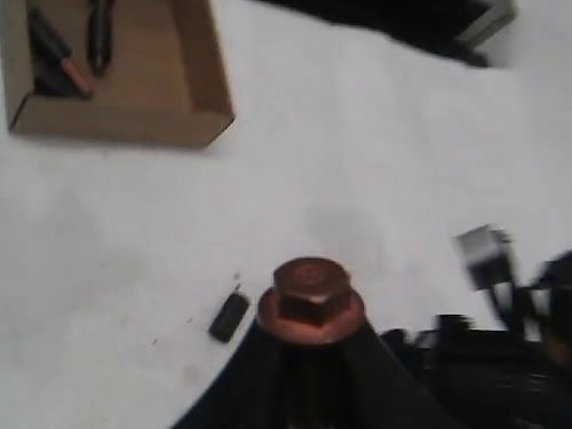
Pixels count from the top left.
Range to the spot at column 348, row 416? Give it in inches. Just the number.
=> 3.6
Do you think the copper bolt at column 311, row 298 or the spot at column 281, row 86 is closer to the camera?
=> copper bolt at column 311, row 298
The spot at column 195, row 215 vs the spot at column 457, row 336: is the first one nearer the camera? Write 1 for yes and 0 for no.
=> 0
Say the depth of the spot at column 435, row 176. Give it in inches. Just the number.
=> 26.4
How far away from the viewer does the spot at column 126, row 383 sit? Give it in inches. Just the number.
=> 14.6
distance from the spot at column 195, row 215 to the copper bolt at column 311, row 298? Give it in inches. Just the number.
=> 14.1
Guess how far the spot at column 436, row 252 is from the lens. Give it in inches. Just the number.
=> 24.2
